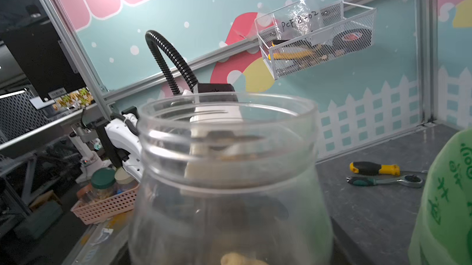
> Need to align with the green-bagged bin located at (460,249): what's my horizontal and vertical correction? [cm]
Needs 21 cm right and 9 cm down to point at the green-bagged bin.
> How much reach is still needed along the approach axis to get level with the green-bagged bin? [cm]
It's 5 cm.
